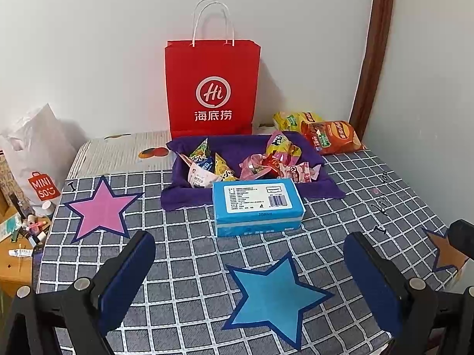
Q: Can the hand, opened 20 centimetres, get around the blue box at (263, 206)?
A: Yes.
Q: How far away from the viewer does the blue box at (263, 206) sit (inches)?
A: Close to 16 inches.
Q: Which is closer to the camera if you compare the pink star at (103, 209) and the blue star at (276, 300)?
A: The blue star, I think.
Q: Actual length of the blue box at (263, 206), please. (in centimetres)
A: I'd put the blue box at (263, 206) at 16 centimetres.
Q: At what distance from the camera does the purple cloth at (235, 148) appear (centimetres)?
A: About 63 centimetres from the camera.
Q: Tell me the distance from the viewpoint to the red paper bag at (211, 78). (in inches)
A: It's 21 inches away.
